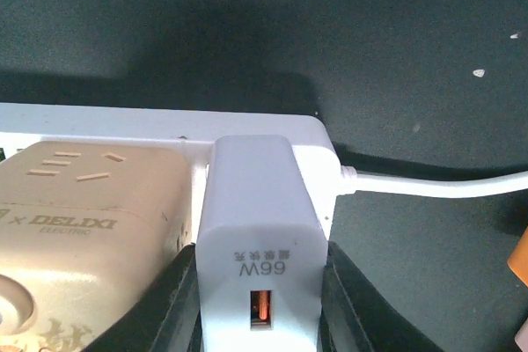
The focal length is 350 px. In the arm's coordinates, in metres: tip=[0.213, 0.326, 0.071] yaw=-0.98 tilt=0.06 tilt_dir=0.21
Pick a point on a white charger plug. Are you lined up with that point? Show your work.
White charger plug: at (261, 245)
Spot straight below the gripper: (259, 261)
Gap right in the image ≈ 0.000 m
Gap up in the image ≈ 0.018 m
Image right, in the arm's axes = (cos(yaw), sin(yaw)) = (cos(-0.98), sin(-0.98)) = (0.557, -0.830)
Image up, in the arm's axes = (-sin(yaw), cos(yaw)) = (0.830, 0.557)
Move = gap right × image right + gap up × image up = 0.000 × (0.557, -0.830) + 0.018 × (0.830, 0.557) = (0.015, 0.010) m
Goal = tip + move = (0.213, 0.326) + (0.015, 0.010) = (0.228, 0.336) m
Length of the move = √(0.015² + 0.010²) = 0.018 m
Lined up (within 0.02 m)? 0.018 < 0.02, so yes
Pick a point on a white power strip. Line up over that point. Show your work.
White power strip: at (9, 127)
Spot straight below the gripper: (259, 261)
Gap right in the image ≈ -0.086 m
Gap up in the image ≈ 0.026 m
Image right, in the arm's axes = (cos(yaw), sin(yaw)) = (cos(-0.98), sin(-0.98)) = (0.557, -0.830)
Image up, in the arm's axes = (-sin(yaw), cos(yaw)) = (0.830, 0.557)
Move = gap right × image right + gap up × image up = -0.086 × (0.557, -0.830) + 0.026 × (0.830, 0.557) = (-0.026, 0.086) m
Goal = tip + move = (0.213, 0.326) + (-0.026, 0.086) = (0.187, 0.412) m
Length of the move = √((-0.026)² + 0.086²) = 0.090 m
Lined up to begin with (within 0.02 m)? 0.090 ≥ 0.02, so no
